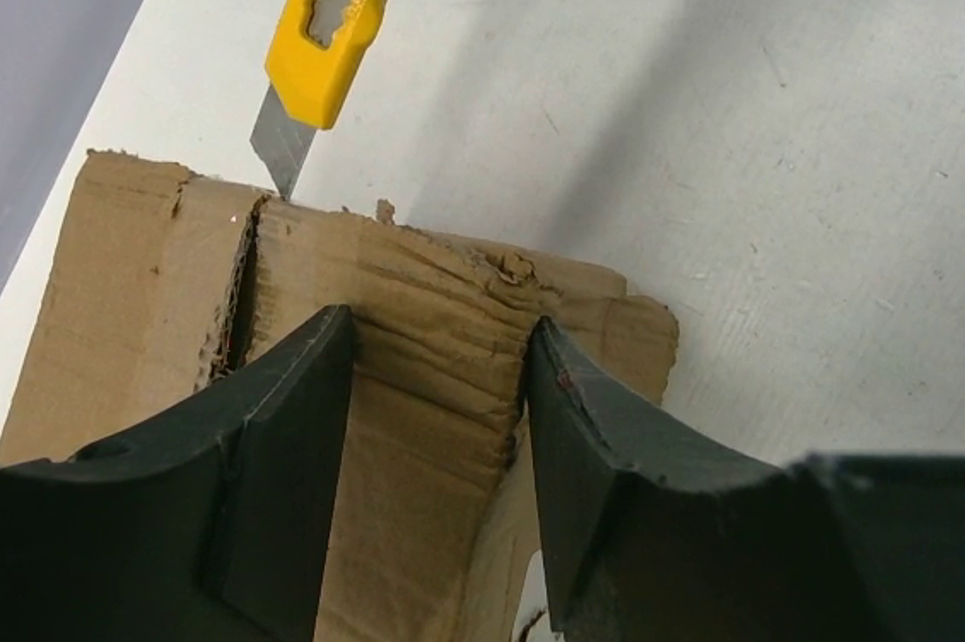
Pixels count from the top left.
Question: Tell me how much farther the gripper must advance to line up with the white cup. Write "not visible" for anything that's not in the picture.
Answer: not visible

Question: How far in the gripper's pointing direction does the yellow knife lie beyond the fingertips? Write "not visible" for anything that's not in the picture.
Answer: 4.5cm

